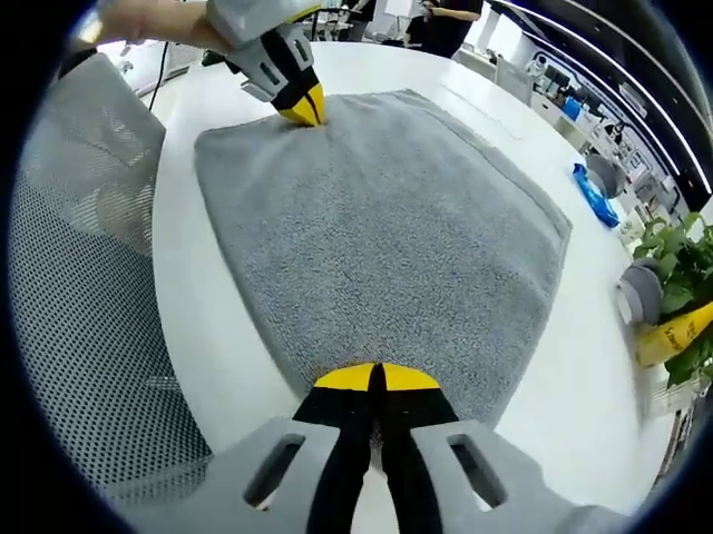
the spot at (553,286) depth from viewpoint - 18 cm
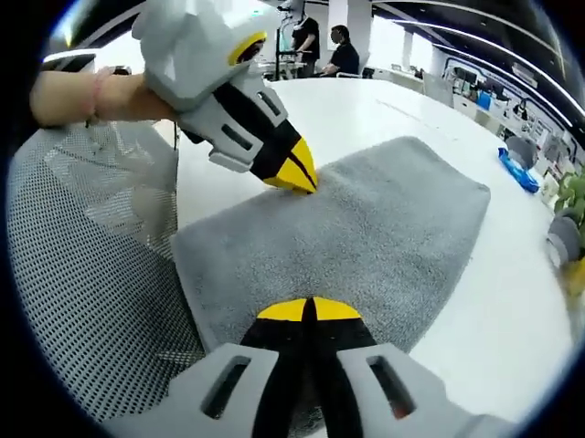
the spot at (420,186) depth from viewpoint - 20 cm
